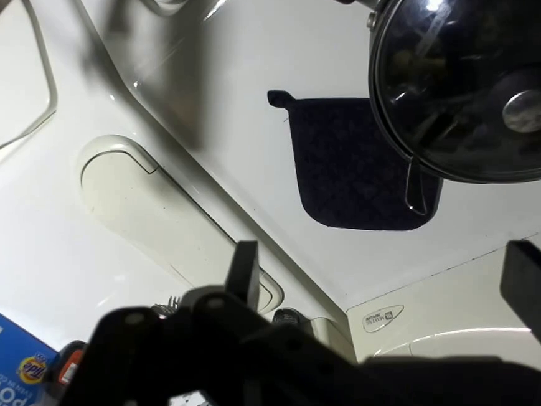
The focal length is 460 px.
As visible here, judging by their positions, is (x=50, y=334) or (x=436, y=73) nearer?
(x=436, y=73)

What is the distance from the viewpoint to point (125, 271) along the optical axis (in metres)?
0.696

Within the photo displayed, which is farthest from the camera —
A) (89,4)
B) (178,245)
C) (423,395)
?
(178,245)

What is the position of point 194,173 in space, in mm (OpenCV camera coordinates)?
(-91, -36, 559)

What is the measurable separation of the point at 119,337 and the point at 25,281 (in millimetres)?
754

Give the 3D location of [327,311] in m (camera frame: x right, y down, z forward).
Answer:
(0.083, 0.156, 0.654)

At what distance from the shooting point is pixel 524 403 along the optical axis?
0.271 feet

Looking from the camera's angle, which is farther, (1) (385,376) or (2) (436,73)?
(2) (436,73)

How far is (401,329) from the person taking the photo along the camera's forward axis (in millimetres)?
584

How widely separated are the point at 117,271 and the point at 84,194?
15.0cm

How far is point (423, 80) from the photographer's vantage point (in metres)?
0.323

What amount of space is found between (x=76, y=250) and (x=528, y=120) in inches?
24.24

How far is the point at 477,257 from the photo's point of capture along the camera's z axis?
552mm

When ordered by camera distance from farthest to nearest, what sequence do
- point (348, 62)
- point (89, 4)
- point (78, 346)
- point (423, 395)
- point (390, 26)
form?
point (78, 346) → point (89, 4) → point (348, 62) → point (390, 26) → point (423, 395)

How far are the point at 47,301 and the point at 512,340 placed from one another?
0.702 m

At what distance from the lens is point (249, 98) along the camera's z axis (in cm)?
48.9

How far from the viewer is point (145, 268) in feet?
2.238

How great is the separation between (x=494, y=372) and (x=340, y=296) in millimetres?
560

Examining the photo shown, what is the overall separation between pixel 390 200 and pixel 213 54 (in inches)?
9.72

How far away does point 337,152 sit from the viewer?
0.495 meters

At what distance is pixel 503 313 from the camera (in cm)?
49.7

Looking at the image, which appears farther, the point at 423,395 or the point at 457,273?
the point at 457,273

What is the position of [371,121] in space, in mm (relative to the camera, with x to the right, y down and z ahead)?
(104, -85, 467)
